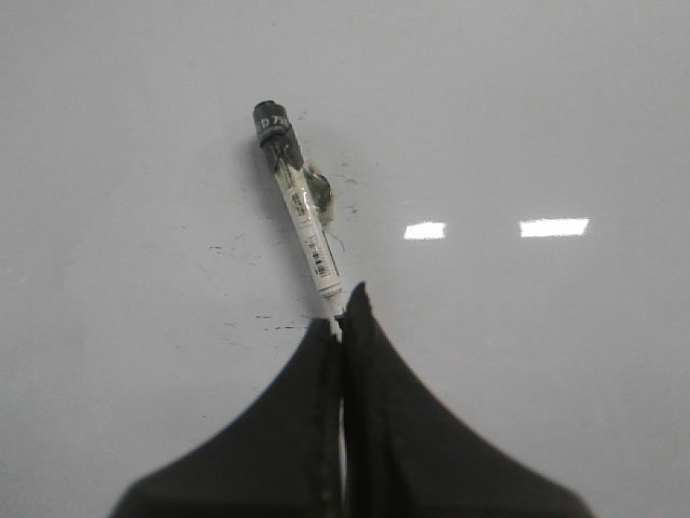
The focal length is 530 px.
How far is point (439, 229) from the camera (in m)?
0.322
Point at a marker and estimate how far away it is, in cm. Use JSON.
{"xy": [278, 145], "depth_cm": 29.8}
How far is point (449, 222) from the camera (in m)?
0.322
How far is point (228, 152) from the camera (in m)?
0.329
